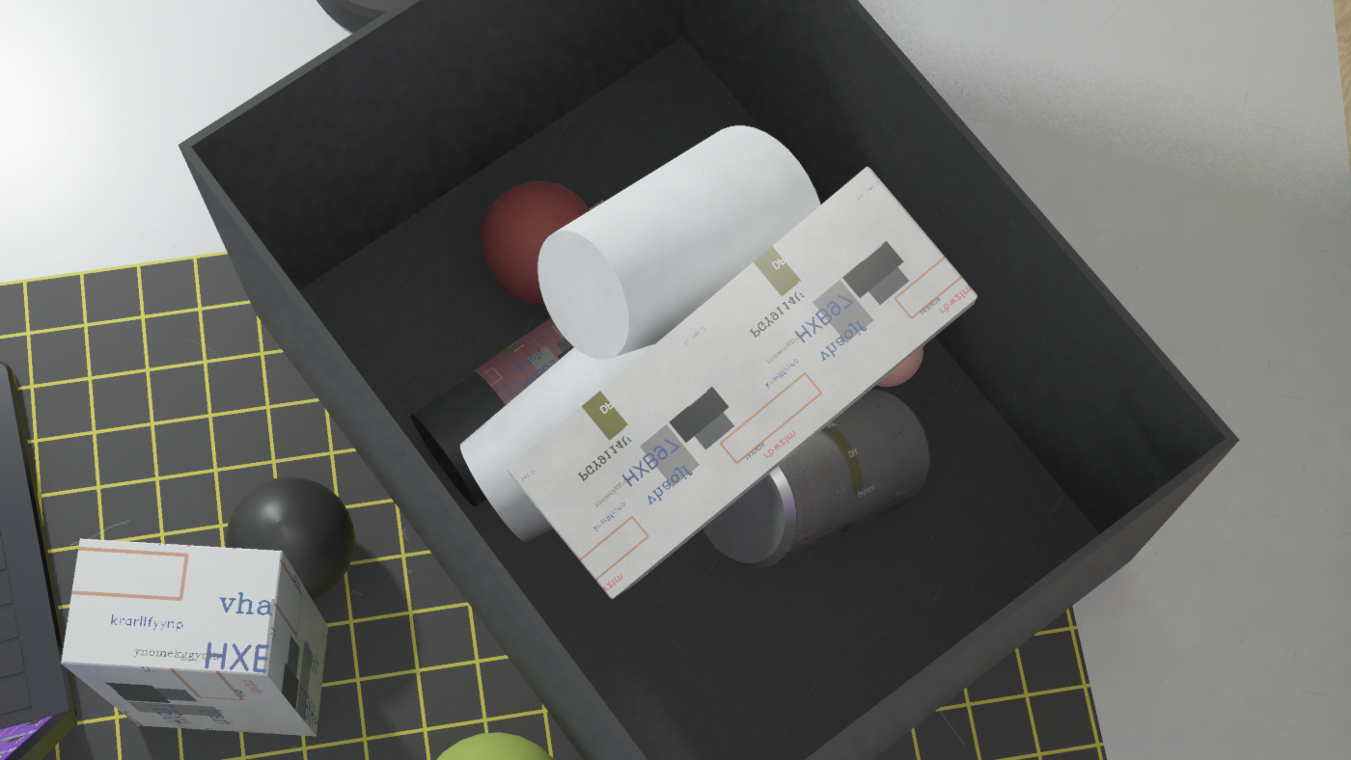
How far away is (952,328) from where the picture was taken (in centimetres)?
117.1

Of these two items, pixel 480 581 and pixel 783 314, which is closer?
pixel 783 314

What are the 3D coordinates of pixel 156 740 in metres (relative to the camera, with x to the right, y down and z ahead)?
(-0.270, 0.188, 1.124)

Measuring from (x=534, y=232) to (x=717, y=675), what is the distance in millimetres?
254

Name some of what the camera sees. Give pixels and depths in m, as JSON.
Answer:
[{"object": "cup", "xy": [671, 241], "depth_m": 0.948}, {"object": "box", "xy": [742, 383], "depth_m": 0.928}]

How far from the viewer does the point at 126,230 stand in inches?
47.91

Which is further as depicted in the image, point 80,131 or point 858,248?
point 80,131

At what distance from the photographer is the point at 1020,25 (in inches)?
50.07

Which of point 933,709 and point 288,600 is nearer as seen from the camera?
point 288,600

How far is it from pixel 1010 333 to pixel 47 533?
523 millimetres

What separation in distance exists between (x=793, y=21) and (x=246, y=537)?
0.38 meters

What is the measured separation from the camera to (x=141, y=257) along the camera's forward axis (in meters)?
1.21

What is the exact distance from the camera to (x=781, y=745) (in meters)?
1.13

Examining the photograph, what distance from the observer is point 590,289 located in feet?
3.12

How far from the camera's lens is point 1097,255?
1.23 m

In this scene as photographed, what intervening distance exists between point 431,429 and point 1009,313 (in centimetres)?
30.2

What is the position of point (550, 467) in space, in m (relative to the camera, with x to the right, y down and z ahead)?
(-0.054, 0.038, 0.938)

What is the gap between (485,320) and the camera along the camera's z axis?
3.938 feet
